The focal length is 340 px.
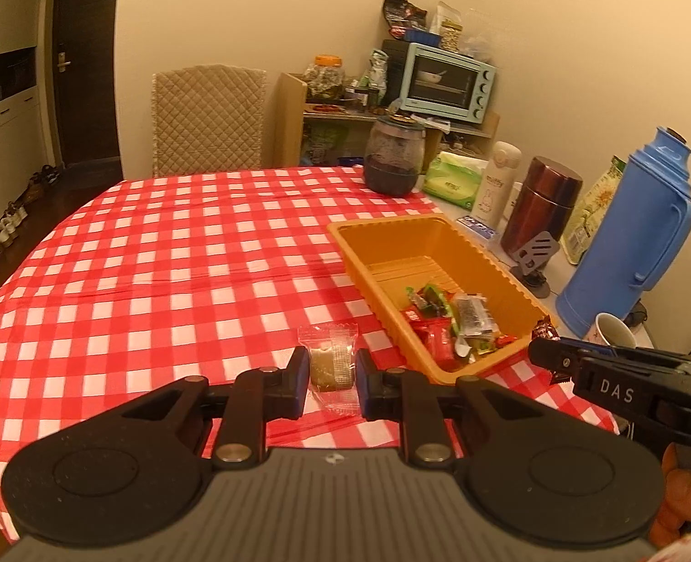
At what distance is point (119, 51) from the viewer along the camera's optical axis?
917mm

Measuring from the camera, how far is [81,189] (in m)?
1.985

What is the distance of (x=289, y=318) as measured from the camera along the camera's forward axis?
403 millimetres

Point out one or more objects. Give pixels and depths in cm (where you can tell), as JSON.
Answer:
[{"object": "dark glass jar", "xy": [394, 155]}, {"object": "orange tray", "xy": [434, 232], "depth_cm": 53.7}, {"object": "clear-wrapped pale snack cake", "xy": [332, 365]}, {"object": "quilted chair", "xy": [208, 118], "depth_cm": 107.3}]

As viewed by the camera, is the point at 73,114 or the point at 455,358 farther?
the point at 73,114

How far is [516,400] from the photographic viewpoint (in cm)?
7.9

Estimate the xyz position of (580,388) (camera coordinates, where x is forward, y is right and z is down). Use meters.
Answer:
(0.132, 0.116, 0.054)

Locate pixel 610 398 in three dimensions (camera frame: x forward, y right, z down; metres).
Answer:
(0.112, 0.119, 0.053)

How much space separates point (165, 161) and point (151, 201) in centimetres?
66.7

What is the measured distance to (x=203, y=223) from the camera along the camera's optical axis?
20.92 inches

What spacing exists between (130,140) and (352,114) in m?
0.964

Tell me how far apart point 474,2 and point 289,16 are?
913 mm

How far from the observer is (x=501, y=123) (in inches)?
50.78

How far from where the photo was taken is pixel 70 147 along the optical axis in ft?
7.092

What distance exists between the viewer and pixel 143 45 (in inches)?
37.23

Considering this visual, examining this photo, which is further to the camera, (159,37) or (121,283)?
(159,37)

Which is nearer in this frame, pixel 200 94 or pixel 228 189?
pixel 228 189

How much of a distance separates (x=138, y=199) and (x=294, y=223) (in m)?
0.325
